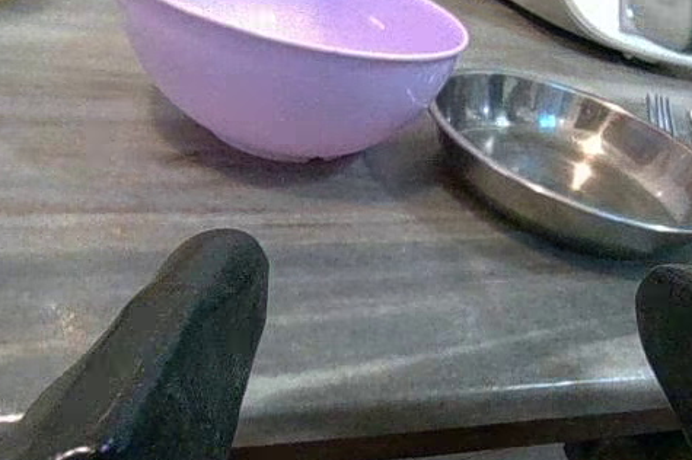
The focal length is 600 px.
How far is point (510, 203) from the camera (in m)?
0.25
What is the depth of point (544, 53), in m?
0.52
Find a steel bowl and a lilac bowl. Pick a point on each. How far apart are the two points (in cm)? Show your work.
Steel bowl: pixel (563, 160), depth ≈ 31.1 cm
Lilac bowl: pixel (300, 56), depth ≈ 18.8 cm
Offset across the image ≈ 11.5 cm
Depth offset = 31.1 - 18.8 = 12.3 cm
Straight-line distance = √(offset across the image² + depth offset²) = √(11.5² + 12.3²) = 16.8 cm
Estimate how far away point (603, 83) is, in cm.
49.2
